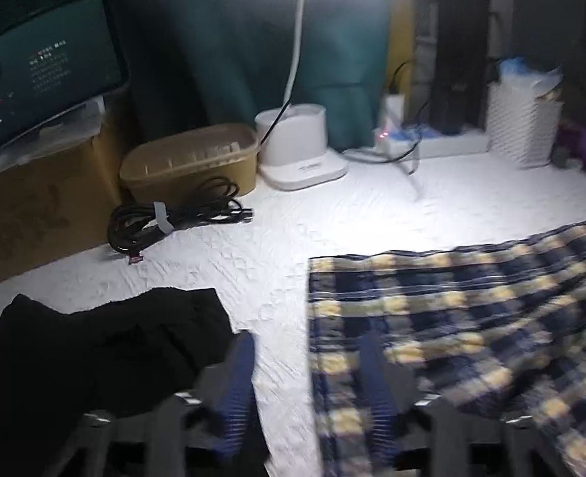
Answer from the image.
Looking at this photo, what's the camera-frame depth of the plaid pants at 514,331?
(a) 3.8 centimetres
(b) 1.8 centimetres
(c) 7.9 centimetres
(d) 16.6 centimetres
d
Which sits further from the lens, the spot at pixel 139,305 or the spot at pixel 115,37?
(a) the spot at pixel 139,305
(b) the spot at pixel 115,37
b
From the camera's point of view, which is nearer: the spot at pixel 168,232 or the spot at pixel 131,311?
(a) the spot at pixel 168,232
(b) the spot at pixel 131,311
b
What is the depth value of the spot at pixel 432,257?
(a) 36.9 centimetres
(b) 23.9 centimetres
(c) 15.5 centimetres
b
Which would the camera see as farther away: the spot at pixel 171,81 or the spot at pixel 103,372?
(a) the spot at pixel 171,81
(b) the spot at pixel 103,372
a
